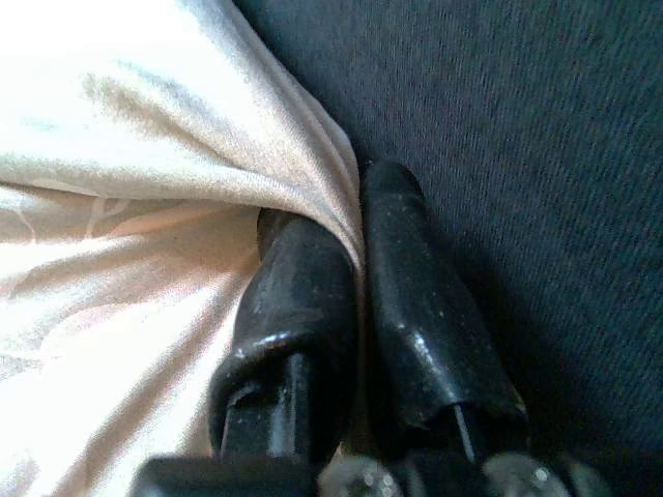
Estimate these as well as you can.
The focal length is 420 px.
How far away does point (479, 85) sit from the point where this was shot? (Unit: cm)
~10.3 centimetres.
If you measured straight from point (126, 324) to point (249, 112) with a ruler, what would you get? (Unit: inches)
~2.2 inches.
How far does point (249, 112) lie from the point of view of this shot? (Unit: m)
~0.081 metres.
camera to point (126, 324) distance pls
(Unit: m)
~0.096 metres.
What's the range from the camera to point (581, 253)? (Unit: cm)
~9.6 centimetres.
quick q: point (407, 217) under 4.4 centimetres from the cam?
No.
